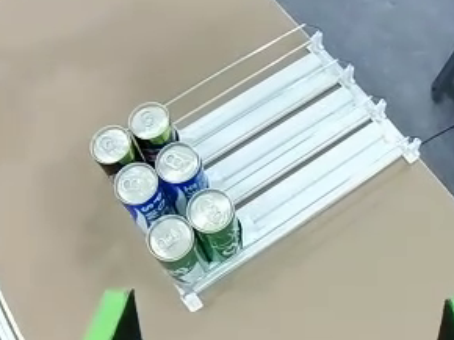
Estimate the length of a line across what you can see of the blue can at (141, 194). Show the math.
Physical size: about 4.6 cm
Endpoints: (125, 206), (159, 183)
Size in pixels = sqrt((159 - 125)^2 + (206 - 183)^2) = 41 px
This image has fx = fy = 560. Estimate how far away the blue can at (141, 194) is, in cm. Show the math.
Distance from the camera = focal length * physical size / size in pixels = 560 * 4.6 / 41 = 62.8 cm
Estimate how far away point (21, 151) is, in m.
0.803
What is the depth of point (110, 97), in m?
0.840
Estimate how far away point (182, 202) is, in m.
0.659
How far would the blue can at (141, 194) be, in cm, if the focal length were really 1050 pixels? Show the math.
Distance from the camera = focal length * physical size / size in pixels = 1050 * 4.6 / 41 = 117.8 cm
